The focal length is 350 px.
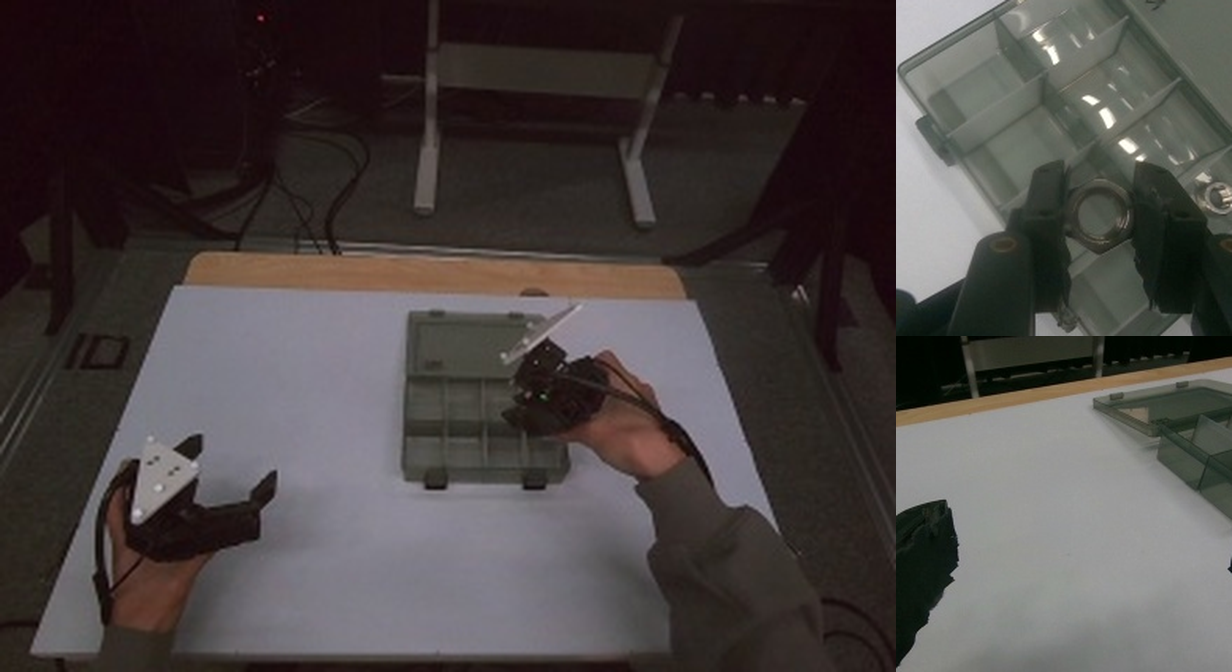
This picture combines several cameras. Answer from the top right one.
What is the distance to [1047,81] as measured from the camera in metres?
0.201

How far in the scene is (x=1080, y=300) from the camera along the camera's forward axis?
0.680 feet

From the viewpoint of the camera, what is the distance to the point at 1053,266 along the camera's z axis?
0.077 meters

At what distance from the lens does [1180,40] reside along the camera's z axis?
0.244 meters

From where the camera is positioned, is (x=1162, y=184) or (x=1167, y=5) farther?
(x=1167, y=5)

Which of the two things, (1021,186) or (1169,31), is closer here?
(1021,186)

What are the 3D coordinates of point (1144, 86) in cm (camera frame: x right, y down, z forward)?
(5.5, -5.6, 23.8)

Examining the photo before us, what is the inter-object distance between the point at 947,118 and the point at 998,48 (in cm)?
5.8

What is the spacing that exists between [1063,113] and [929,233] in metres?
0.114

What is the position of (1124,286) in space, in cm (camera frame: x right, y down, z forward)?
(3.7, 7.3, 21.0)

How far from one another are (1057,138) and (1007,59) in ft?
0.211

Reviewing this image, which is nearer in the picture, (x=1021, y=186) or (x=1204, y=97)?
(x=1204, y=97)

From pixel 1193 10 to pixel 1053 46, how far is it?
4.16 inches

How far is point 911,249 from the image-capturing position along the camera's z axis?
0.683 ft

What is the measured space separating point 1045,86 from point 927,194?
0.327ft

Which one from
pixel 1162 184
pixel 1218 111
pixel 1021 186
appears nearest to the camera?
pixel 1162 184

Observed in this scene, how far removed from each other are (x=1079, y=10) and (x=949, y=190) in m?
0.154

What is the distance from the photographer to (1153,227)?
81 millimetres

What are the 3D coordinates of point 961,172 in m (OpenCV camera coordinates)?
(-0.065, 0.003, 0.219)

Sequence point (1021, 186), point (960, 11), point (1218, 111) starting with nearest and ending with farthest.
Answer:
point (1218, 111) < point (1021, 186) < point (960, 11)

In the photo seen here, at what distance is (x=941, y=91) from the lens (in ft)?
0.750

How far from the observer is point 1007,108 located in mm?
200

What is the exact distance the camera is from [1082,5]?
0.246 metres
